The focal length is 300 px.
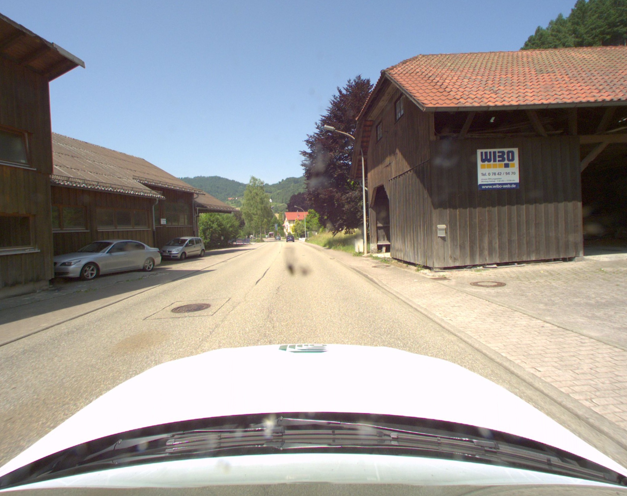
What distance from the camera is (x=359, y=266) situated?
495 inches

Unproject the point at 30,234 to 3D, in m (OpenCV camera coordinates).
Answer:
(-8.46, -0.41, 8.38)

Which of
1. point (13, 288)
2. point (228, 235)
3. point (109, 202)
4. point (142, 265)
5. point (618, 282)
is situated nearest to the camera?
point (618, 282)

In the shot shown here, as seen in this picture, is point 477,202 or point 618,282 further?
point 477,202

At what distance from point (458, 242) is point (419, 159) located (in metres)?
3.00

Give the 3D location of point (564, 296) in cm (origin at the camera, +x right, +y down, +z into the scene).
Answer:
(494, 93, 616)

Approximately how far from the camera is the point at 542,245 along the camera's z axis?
383 inches

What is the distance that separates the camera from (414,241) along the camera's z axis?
36.0ft

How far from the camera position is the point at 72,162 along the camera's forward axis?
14673 millimetres

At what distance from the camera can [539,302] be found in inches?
232

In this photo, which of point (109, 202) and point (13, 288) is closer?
point (13, 288)

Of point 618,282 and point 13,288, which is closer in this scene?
point 618,282

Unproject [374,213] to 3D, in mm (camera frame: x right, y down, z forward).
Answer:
(3514, -2007, 17373)

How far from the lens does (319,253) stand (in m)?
23.2

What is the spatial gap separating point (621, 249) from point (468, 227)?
310 inches

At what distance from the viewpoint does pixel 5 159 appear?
7.96 m

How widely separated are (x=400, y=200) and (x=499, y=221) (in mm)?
3632

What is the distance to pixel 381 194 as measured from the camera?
57.6ft

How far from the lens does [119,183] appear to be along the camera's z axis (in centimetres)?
1525

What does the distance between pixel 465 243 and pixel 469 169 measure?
2.29 m

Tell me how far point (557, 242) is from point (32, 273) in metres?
16.1

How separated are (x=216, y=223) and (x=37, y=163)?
37.2 meters

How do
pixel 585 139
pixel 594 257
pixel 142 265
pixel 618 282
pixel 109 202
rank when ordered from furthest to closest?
pixel 109 202
pixel 142 265
pixel 594 257
pixel 585 139
pixel 618 282
